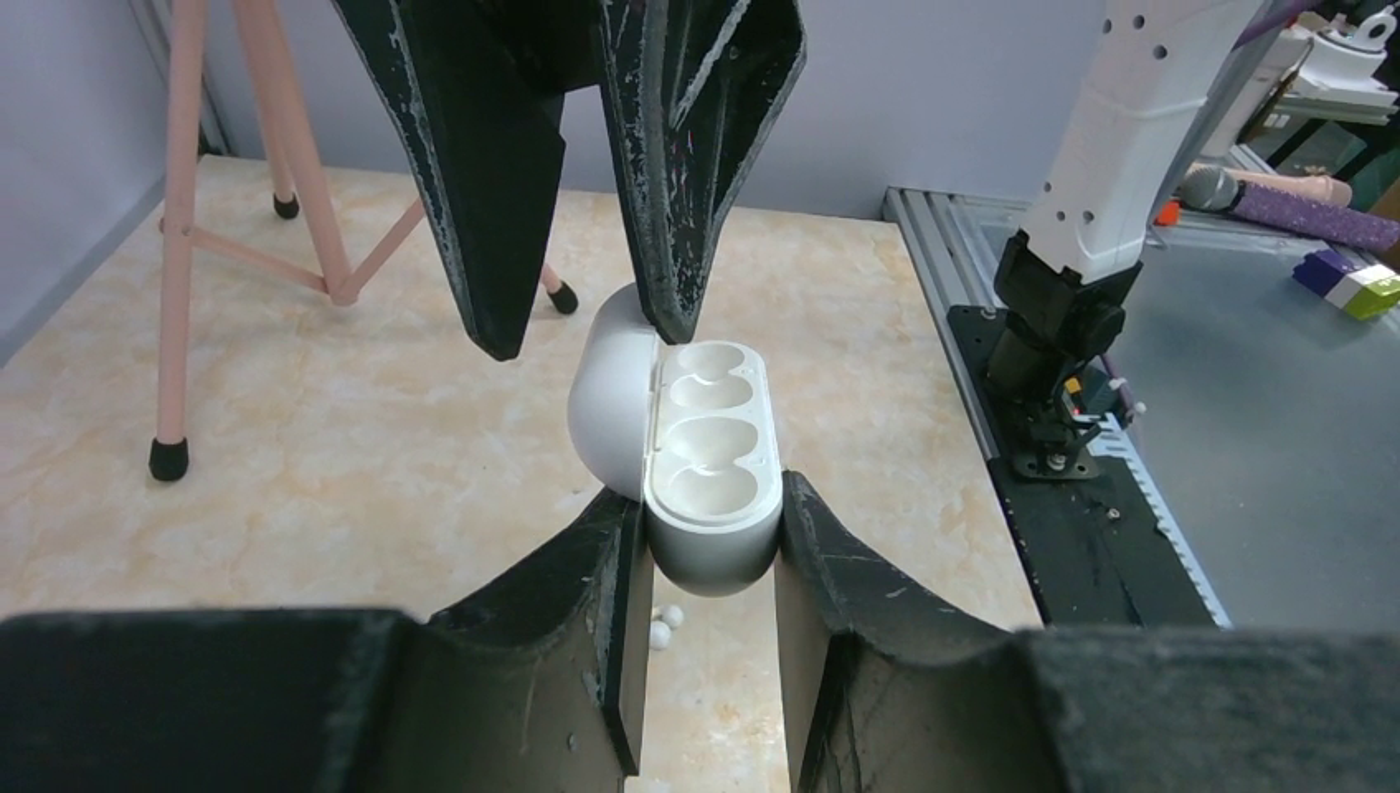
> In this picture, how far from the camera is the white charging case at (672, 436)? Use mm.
~126 mm
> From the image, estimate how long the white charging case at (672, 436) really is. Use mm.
~54 mm
